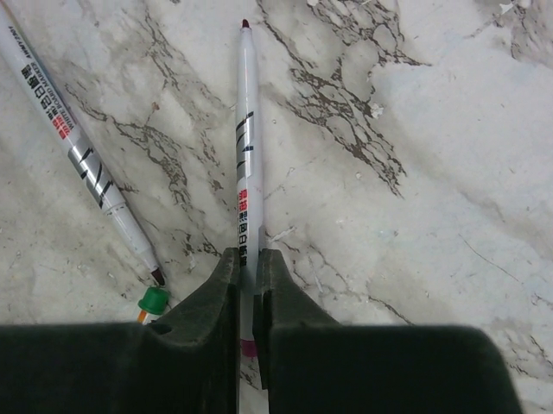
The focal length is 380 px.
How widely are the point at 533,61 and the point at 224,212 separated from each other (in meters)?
0.153

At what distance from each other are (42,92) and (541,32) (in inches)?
8.34

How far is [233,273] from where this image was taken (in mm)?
112

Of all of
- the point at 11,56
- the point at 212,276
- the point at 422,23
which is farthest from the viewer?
the point at 422,23

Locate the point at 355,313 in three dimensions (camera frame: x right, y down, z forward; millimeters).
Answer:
(34, 46, 162)

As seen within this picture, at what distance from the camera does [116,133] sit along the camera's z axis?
5.95 inches

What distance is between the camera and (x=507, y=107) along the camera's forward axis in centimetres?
16.7

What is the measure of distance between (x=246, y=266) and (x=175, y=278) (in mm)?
35

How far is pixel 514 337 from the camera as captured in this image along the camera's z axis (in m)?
0.169

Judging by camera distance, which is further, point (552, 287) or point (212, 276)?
point (552, 287)

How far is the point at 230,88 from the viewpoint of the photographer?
15.5cm

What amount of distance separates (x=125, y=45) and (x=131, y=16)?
0.039 feet

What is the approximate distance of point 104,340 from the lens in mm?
33

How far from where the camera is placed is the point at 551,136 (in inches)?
6.65

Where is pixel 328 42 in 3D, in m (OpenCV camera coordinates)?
(0.022, -0.070, 0.159)

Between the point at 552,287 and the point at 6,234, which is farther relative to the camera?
the point at 552,287

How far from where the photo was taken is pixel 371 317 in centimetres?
16.2

